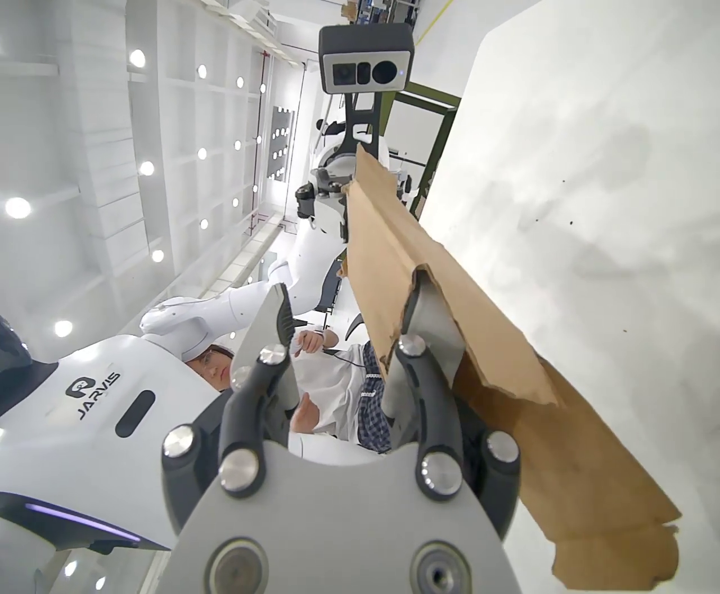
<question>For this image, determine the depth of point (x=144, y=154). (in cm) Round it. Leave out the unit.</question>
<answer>329</answer>
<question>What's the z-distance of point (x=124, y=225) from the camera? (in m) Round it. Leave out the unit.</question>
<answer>3.25</answer>
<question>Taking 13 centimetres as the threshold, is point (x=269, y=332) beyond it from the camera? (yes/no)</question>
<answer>no</answer>
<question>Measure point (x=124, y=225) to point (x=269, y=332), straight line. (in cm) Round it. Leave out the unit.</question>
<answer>442</answer>
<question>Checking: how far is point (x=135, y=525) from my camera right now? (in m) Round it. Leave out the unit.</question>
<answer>0.28</answer>
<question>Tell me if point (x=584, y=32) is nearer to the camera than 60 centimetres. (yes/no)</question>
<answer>yes</answer>
